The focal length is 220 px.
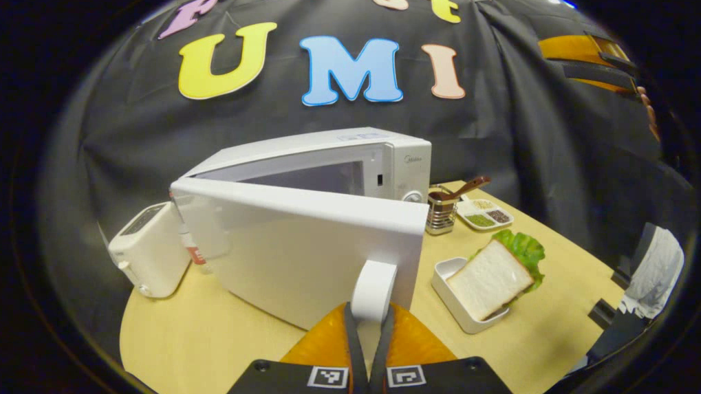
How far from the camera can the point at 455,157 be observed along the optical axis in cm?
78.7

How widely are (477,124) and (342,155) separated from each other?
725 millimetres

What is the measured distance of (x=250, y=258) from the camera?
205mm

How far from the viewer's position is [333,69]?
0.61m

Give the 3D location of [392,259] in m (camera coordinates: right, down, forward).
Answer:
(0.025, 0.044, 0.128)

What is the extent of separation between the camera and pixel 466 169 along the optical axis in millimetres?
809

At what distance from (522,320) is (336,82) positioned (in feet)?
2.78

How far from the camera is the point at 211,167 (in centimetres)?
29.7

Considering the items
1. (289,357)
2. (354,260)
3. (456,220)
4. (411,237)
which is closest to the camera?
(289,357)

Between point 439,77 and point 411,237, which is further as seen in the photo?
point 439,77

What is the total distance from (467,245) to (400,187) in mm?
257

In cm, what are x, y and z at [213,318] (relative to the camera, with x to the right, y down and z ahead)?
(-26.7, 25.1, 29.6)

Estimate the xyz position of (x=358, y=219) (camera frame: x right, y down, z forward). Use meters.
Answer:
(0.005, 0.014, 0.126)

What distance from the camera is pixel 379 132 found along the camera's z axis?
0.47 meters

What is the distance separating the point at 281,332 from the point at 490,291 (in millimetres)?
340

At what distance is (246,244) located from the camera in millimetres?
192

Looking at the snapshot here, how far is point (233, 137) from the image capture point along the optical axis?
583 mm

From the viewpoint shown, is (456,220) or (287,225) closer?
(287,225)

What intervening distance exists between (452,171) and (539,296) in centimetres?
63.7

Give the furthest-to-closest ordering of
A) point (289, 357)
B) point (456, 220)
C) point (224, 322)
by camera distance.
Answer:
point (456, 220) > point (224, 322) > point (289, 357)

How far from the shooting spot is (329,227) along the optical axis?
0.445 ft

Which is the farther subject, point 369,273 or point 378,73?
point 378,73

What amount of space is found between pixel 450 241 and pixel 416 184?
21.9cm
